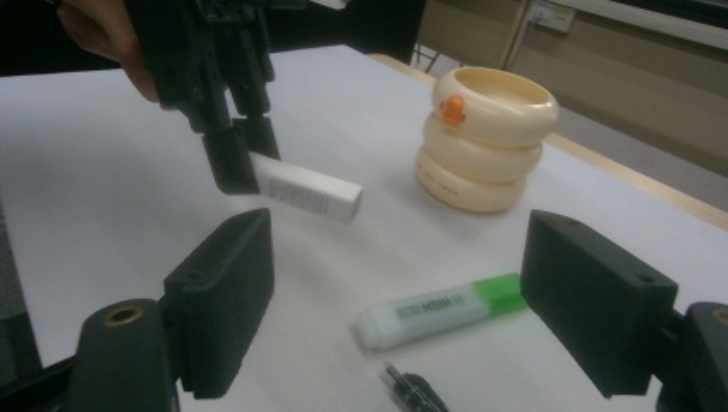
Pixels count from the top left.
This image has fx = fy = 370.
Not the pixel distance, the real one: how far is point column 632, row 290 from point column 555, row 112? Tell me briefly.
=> Around 25.6 centimeters, point to point.
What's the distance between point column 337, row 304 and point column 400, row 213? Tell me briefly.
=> About 10.9 centimeters apart.
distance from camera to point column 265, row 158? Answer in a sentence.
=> Point column 265, row 158 sits about 22.8 centimeters away.
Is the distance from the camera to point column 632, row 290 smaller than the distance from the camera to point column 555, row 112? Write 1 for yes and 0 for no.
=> 1
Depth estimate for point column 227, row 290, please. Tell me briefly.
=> Approximately 7.0 centimeters.
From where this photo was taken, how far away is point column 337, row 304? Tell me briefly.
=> Depth: 23.3 centimeters.
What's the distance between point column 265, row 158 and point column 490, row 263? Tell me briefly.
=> Straight line: 17.9 centimeters.
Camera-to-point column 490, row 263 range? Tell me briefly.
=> Estimated at 28.0 centimeters.
